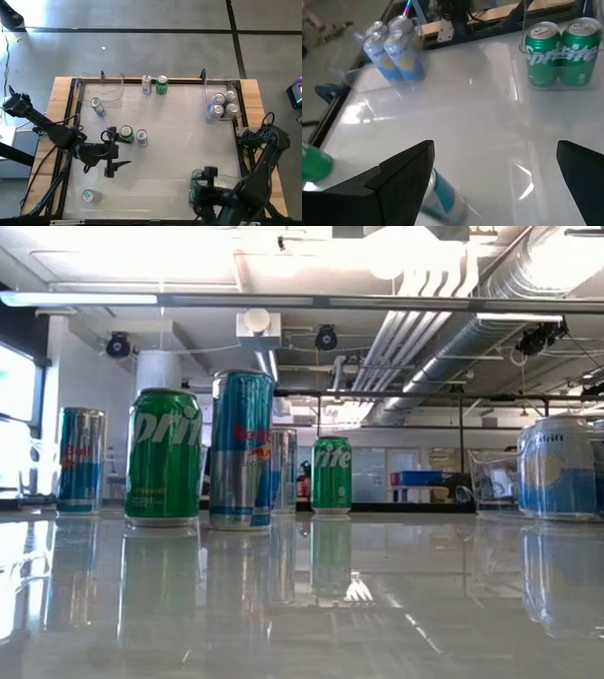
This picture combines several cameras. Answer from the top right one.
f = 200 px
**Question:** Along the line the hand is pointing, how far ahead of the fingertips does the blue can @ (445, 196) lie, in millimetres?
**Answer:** About 108 millimetres.

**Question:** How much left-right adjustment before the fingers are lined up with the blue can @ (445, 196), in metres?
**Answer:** Left 0.054 metres.

